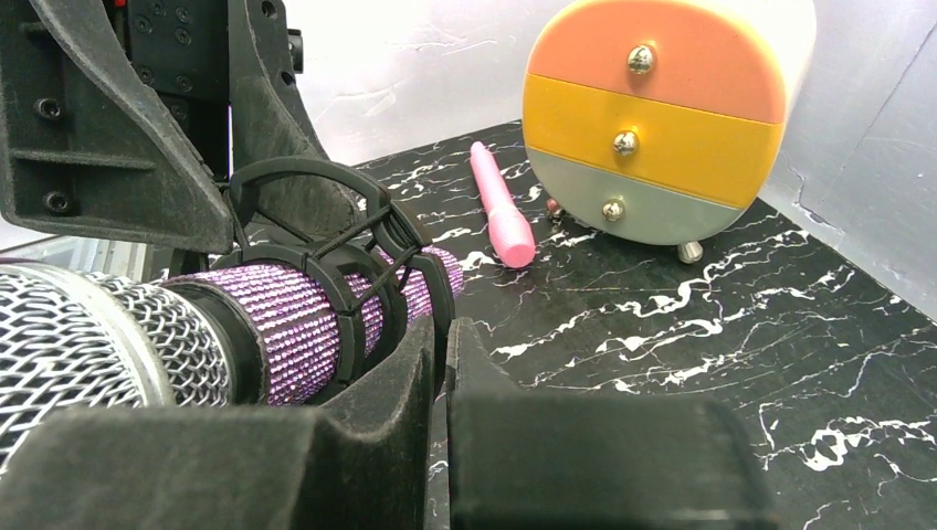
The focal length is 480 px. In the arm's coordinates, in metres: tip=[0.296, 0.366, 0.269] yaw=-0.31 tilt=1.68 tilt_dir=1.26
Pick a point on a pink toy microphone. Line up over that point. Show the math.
Pink toy microphone: pixel (508, 226)
Going straight down, the gripper lands at: (444, 326)
Error right in the image ≈ 0.034 m
Error up in the image ≈ 0.293 m
Image right, in the arm's axes = (cos(yaw), sin(yaw)) = (cos(-0.31), sin(-0.31)) = (0.952, -0.305)
Image up, in the arm's axes = (-sin(yaw), cos(yaw)) = (0.305, 0.952)
Move = error right × image right + error up × image up = 0.034 × (0.952, -0.305) + 0.293 × (0.305, 0.952) = (0.122, 0.269) m
Goal = tip + move = (0.296, 0.366) + (0.122, 0.269) = (0.418, 0.635) m
Length of the move = √(0.122² + 0.269²) = 0.295 m
Lined up to begin with (within 0.02 m)? 0.295 ≥ 0.02, so no
